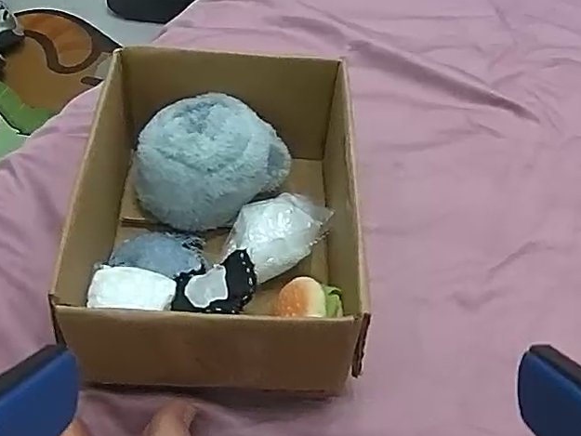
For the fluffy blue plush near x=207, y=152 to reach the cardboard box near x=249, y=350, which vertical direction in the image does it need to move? down
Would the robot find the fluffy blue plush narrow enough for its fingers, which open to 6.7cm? no
